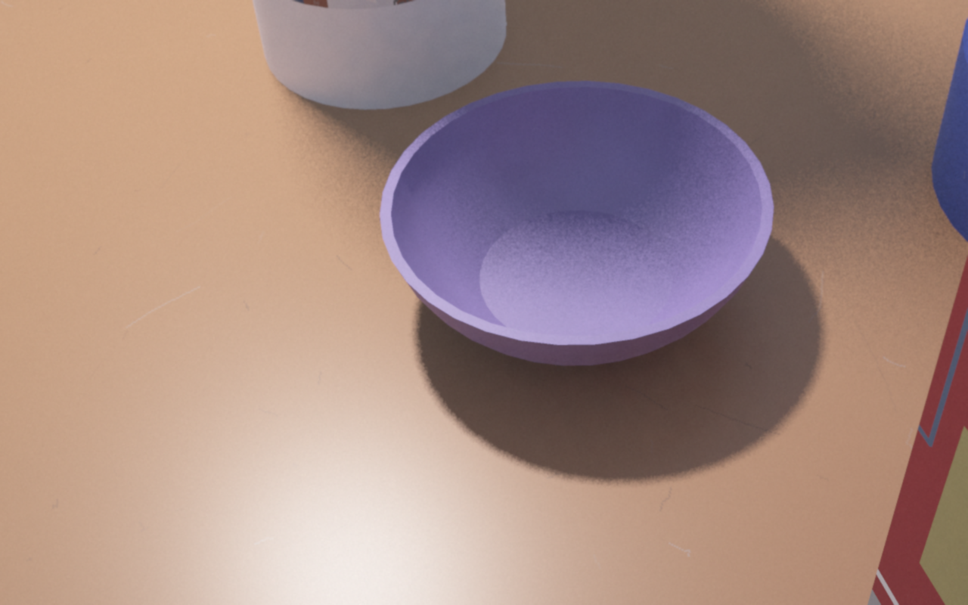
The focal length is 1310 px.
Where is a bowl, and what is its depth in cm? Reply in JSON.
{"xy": [576, 220], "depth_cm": 39.4}
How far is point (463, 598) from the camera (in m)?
0.31
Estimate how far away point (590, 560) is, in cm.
31.7
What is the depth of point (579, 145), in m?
0.40
